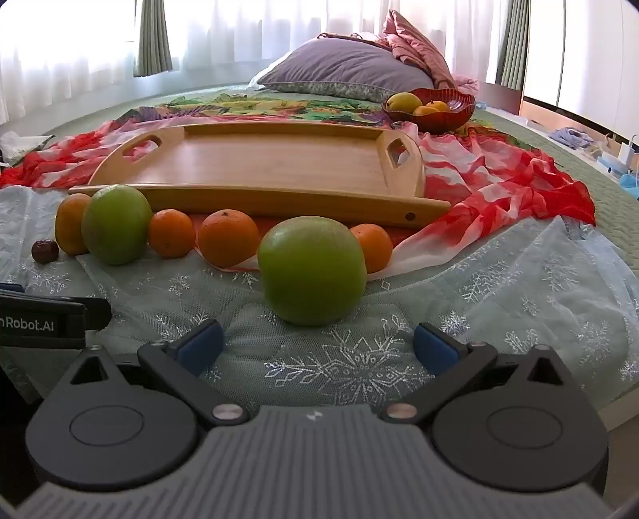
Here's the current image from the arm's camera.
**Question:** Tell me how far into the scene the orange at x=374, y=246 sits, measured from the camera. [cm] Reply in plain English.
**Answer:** The orange at x=374, y=246 sits about 17.4 cm away.

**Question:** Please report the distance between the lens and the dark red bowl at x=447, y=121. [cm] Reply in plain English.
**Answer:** That's 51.2 cm.

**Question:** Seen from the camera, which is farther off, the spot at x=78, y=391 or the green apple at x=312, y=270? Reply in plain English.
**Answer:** The green apple at x=312, y=270 is more distant.

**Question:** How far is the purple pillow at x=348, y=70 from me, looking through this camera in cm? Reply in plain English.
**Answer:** About 88.7 cm.

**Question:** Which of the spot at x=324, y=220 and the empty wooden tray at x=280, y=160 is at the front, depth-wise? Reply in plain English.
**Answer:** The closer one is the spot at x=324, y=220.

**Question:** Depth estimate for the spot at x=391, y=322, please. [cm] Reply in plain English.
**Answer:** Its depth is about 14.9 cm.

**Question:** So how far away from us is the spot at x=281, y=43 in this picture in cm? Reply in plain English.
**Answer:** 139.6 cm, roughly.

